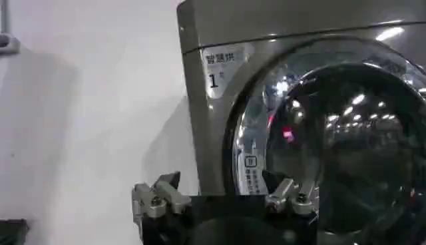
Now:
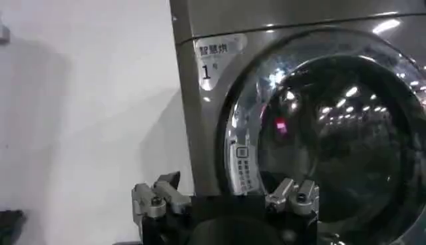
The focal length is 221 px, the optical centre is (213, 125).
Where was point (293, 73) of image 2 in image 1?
[300, 81]
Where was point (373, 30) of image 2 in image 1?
[379, 38]
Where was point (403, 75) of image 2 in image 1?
[411, 82]
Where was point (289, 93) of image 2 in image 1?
[295, 101]
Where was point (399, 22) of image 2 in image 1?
[404, 31]
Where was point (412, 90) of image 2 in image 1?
[421, 97]
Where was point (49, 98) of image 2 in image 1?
[56, 107]
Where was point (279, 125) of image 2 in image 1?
[285, 134]
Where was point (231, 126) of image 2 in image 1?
[239, 135]
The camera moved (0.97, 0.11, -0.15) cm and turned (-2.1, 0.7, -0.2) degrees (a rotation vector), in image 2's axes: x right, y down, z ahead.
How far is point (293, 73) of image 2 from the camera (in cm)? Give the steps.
Match in image 1: (300, 81)
Lens distortion: small
With the camera's turn undone = (300, 81) rotated by (2.1, -0.7, 0.2) degrees = (298, 73)
Shift in x = 298 - 293 = 5 px, too small to triangulate
Depth ≈ 49.7 cm
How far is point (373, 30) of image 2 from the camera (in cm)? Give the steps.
Match in image 1: (379, 38)
Lens distortion: small
With the camera's turn undone = (379, 38) rotated by (2.1, -0.7, 0.2) degrees = (378, 30)
Shift in x = 378 - 373 = 5 px, too small to triangulate
Depth ≈ 56.2 cm
